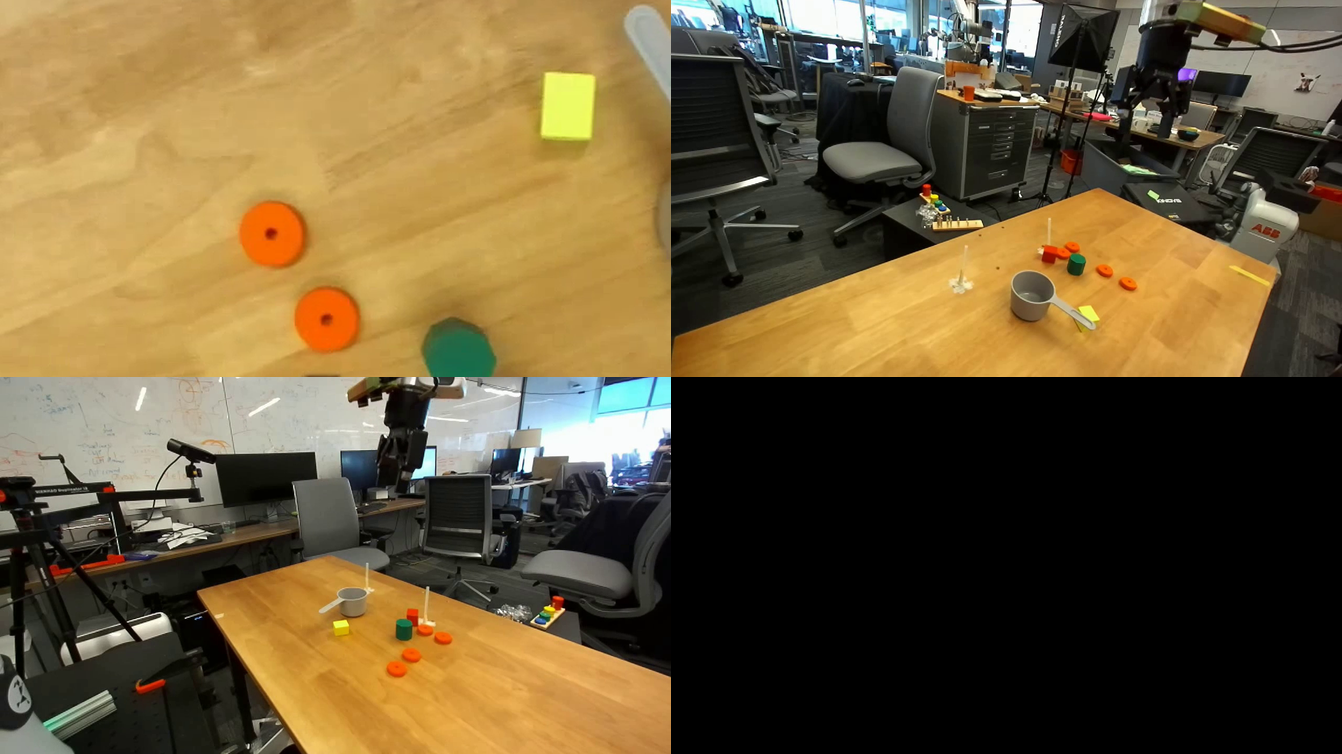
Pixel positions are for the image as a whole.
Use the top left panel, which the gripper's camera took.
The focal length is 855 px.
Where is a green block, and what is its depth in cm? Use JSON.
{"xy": [458, 358], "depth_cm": 47.1}
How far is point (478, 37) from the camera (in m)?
0.490
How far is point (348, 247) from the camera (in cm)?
50.0
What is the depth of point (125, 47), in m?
0.479
